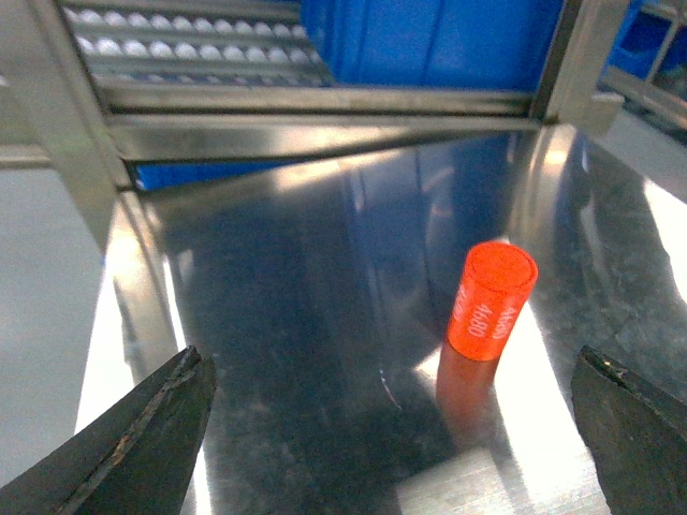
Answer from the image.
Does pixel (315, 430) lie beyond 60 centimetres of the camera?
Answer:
no
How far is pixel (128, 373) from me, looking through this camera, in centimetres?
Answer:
roughly 33.6 centimetres
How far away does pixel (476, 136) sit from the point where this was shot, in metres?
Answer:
roughly 0.646 metres
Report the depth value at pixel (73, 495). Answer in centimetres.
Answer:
roughly 6.0 centimetres
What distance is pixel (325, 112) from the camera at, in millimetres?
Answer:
roughly 577 millimetres
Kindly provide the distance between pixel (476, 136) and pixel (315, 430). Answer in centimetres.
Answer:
roughly 51.0 centimetres
